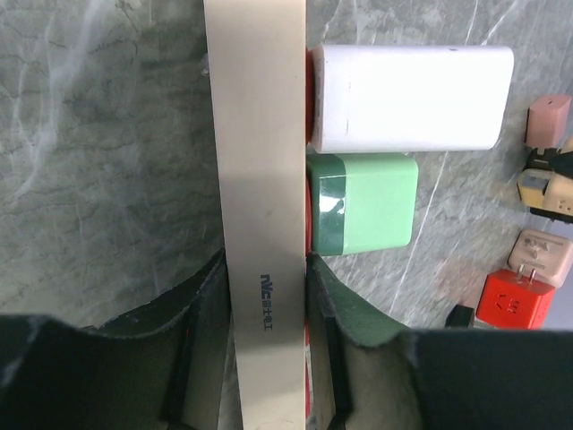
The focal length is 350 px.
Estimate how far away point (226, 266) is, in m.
0.125
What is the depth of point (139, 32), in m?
0.119
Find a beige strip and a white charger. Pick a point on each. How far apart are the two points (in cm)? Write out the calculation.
Beige strip: at (255, 36), depth ≈ 9.7 cm
White charger: at (387, 98), depth ≈ 11.0 cm
Offset across the image ≈ 4.2 cm
Depth offset = 11.0 - 9.7 = 1.3 cm
Straight-line distance = √(offset across the image² + depth offset²) = √(4.2² + 1.3²) = 4.4 cm
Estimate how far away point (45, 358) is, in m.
0.036
